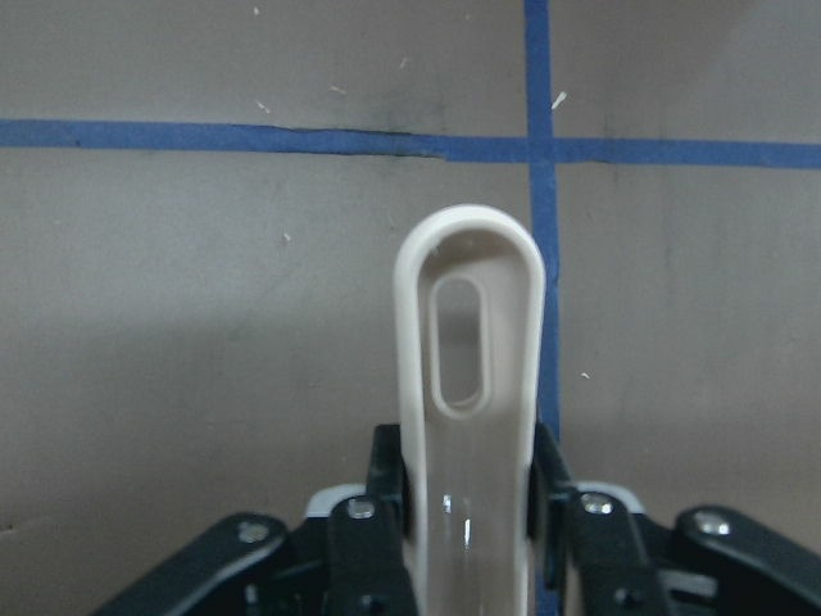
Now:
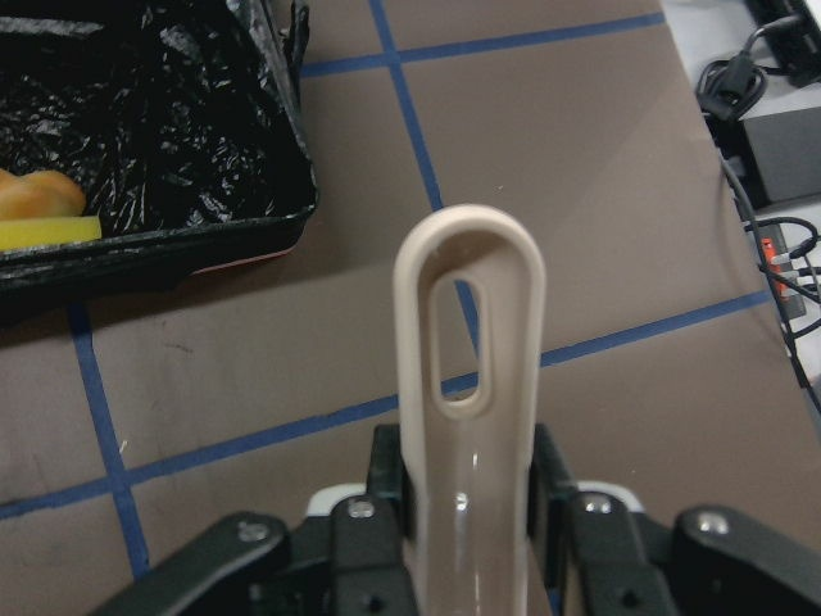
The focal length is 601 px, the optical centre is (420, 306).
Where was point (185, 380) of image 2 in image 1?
[661, 32]
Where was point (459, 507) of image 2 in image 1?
moved
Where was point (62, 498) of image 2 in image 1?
[463, 146]
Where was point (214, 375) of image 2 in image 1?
[702, 38]
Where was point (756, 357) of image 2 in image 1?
out of view
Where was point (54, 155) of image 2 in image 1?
out of view
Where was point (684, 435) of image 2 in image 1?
out of view
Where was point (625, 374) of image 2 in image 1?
out of view
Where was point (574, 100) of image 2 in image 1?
out of view
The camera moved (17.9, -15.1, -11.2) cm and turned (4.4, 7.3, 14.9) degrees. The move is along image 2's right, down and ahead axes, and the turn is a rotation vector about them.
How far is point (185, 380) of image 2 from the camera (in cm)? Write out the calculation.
Same point in image 1: (661, 32)
Lens distortion: small
Without the rotation = (661, 32) rotated by (-4.4, -7.3, -14.9) degrees = (504, 54)
Shift in y = 54 - 380 = -326 px
Pixels from centre = 54 - 306 = -252 px
Depth = (focal length * move down - pixels from centre * move ahead) / shift = (601 * (-15.1) - (-252) * (-11.2)) / (-326) = (-9075.1 - 2822.4) / (-326) = -11897.5 / (-326) = 36.5 cm
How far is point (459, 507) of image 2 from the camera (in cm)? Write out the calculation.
Same point in image 1: it moved, so can't triangulate
Estimated depth ~ 15.5 cm
